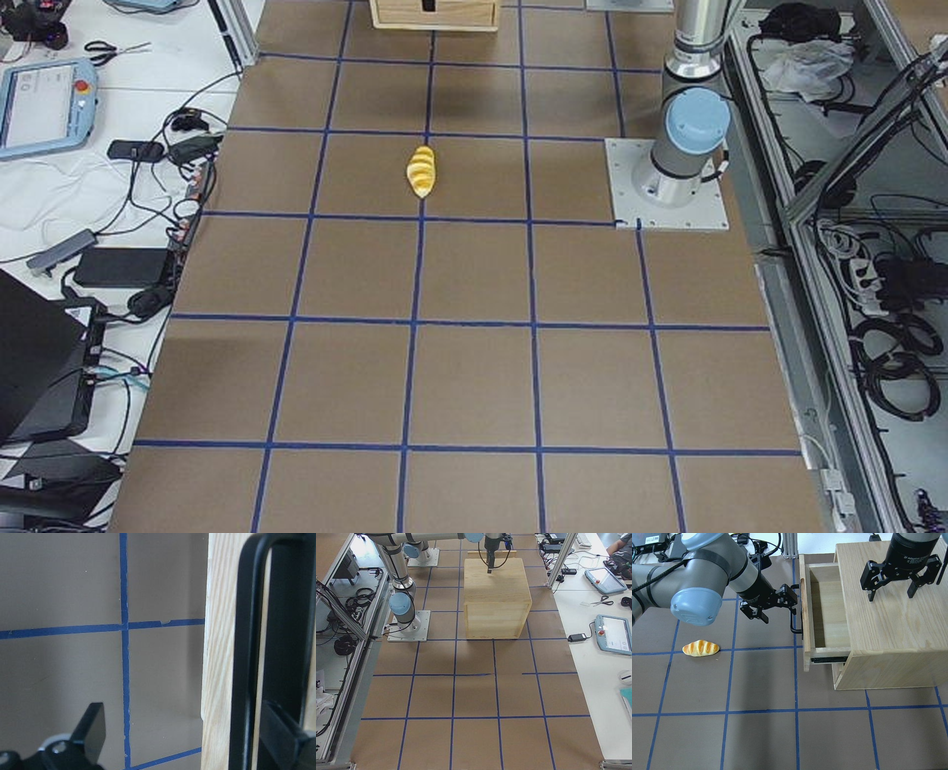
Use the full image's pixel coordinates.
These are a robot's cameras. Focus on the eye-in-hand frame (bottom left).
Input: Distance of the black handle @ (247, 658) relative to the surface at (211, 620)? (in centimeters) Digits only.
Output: 12.2
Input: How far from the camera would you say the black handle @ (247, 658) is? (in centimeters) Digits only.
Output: 12.3
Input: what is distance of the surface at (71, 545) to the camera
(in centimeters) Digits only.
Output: 30.6
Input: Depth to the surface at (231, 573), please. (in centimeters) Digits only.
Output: 21.0
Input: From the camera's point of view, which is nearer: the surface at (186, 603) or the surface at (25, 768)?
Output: surface at (25, 768)
